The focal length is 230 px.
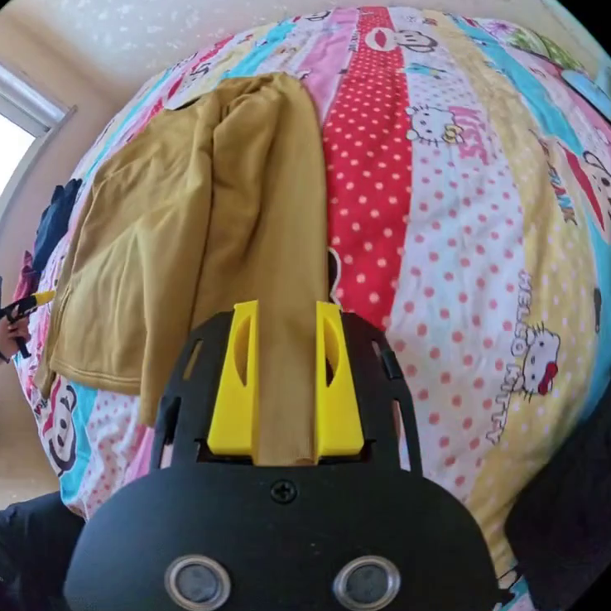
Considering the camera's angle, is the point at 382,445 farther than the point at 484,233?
No

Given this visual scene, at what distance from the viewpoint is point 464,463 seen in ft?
0.415

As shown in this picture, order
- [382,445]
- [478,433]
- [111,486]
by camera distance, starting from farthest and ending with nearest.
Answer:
[111,486] > [478,433] > [382,445]

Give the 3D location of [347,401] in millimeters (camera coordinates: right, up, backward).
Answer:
(14, -31, -72)

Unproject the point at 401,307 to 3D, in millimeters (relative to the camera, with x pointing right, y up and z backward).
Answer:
(75, -1, -173)

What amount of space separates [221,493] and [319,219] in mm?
207

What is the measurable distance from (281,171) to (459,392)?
0.893ft

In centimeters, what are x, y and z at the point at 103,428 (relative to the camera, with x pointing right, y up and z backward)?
(-27.2, -16.7, -21.2)

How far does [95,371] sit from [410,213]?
0.435 meters

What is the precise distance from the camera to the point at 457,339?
0.508 ft

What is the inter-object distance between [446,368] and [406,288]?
6.9 cm

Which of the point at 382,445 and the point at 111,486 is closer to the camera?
the point at 382,445

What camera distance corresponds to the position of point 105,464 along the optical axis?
0.193m

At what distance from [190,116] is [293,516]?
1.810 feet

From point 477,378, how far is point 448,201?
153 millimetres

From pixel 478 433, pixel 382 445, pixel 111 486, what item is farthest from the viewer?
pixel 111 486

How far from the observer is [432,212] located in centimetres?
18.3

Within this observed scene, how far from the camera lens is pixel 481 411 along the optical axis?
135 millimetres

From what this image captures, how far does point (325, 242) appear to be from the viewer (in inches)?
7.84

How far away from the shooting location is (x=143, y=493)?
0.036 m

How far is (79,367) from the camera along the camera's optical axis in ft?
0.822

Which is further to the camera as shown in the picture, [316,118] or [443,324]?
[316,118]

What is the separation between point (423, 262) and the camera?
17.7 centimetres
